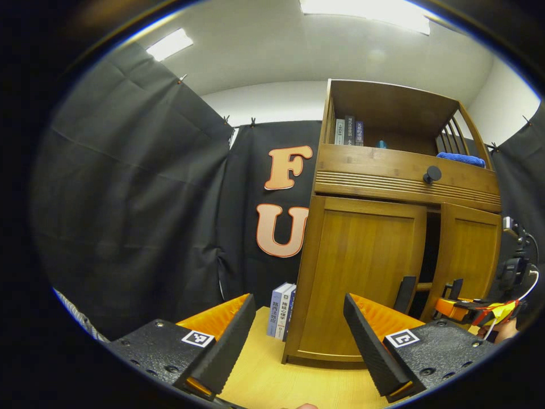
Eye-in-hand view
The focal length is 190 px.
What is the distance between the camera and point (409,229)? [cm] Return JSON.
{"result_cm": 32.3}

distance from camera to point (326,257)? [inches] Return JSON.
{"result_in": 14.8}

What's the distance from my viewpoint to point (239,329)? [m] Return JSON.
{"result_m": 0.099}

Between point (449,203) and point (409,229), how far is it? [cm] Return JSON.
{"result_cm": 13.8}

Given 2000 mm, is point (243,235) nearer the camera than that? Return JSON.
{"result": true}

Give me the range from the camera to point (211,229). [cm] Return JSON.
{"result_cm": 101.1}

